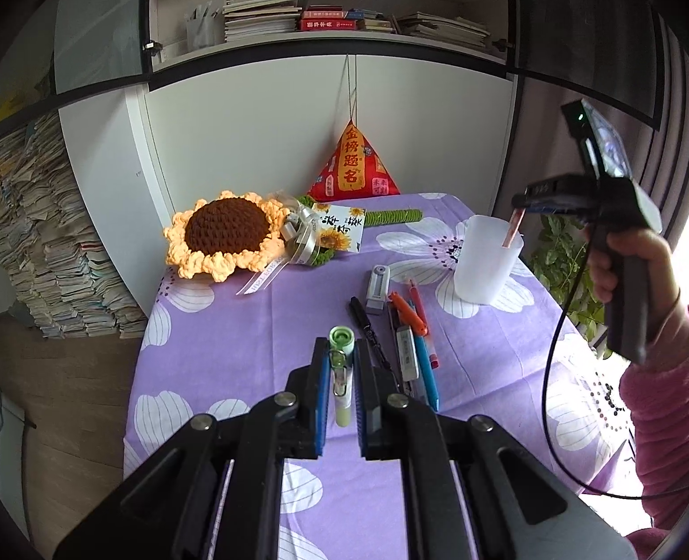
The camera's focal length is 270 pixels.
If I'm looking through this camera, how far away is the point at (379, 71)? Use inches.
20.6 in

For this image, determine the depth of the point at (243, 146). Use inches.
22.8 in

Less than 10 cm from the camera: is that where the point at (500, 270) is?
No

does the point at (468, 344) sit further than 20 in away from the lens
No

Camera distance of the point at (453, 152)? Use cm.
71.9 cm

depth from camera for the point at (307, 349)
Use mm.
288 mm

